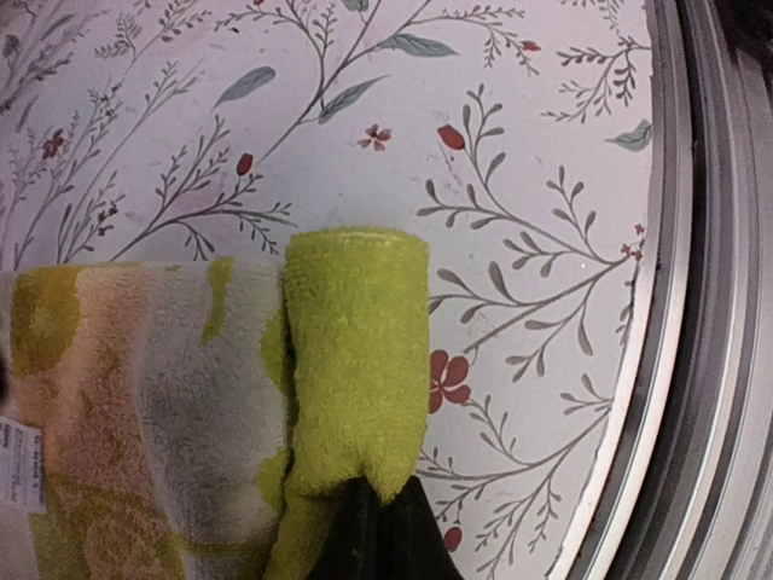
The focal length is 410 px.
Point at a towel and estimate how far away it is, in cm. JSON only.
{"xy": [355, 283], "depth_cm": 8.8}
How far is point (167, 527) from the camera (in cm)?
9.2
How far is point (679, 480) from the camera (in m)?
0.12
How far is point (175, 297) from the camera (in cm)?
9.8
